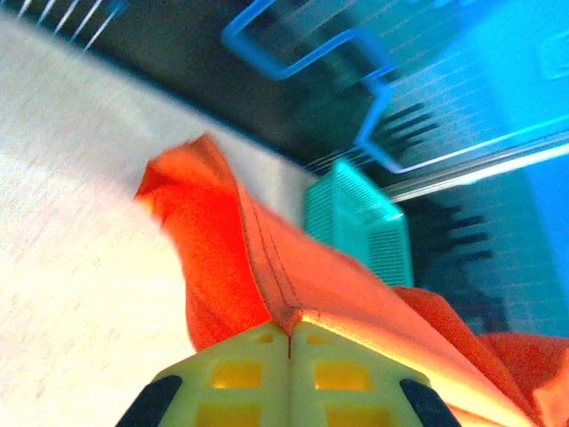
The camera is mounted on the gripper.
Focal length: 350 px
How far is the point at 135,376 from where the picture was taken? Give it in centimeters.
40.7 cm
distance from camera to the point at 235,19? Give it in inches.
17.5 in
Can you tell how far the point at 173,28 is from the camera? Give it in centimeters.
45.2 cm
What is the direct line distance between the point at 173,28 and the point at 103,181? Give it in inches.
8.7 in
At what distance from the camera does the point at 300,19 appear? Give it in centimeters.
45.2 cm
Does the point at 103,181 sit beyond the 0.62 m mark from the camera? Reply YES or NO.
NO
